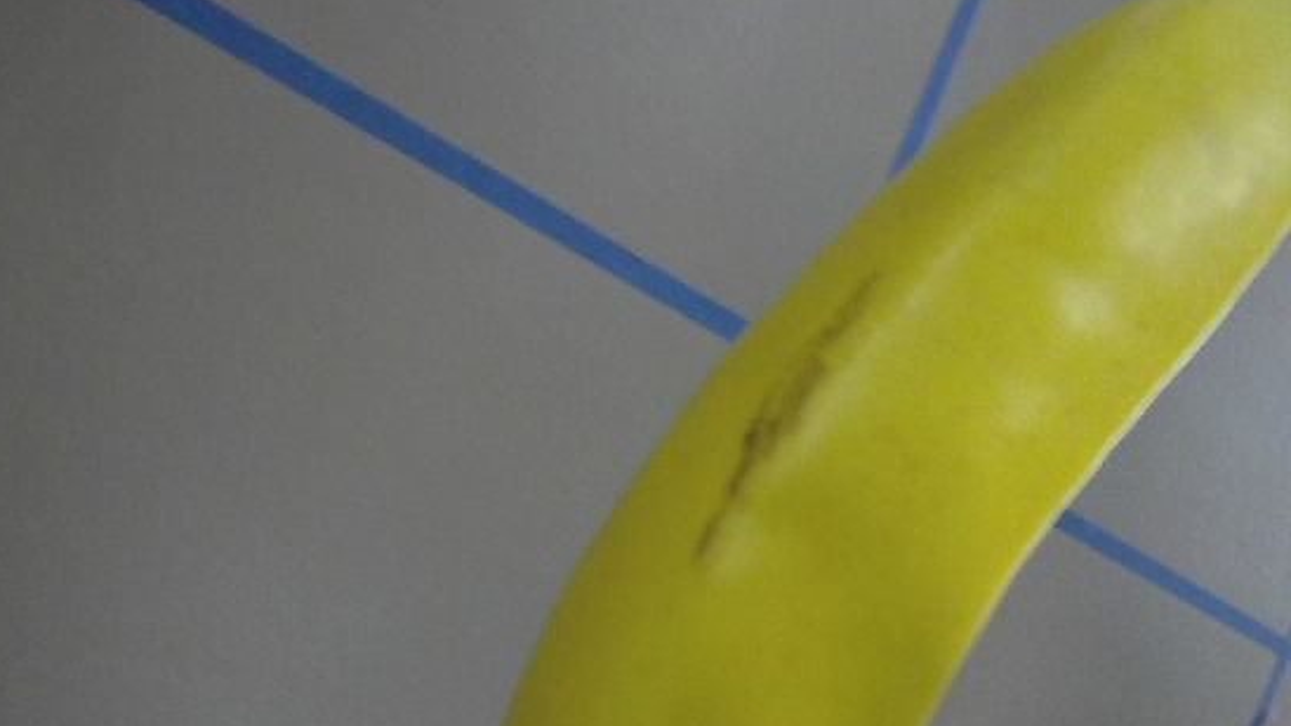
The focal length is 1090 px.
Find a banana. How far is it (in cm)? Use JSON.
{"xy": [759, 635], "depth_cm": 11.2}
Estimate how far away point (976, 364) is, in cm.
11.6
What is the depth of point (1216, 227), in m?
0.121
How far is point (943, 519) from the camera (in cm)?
11.4
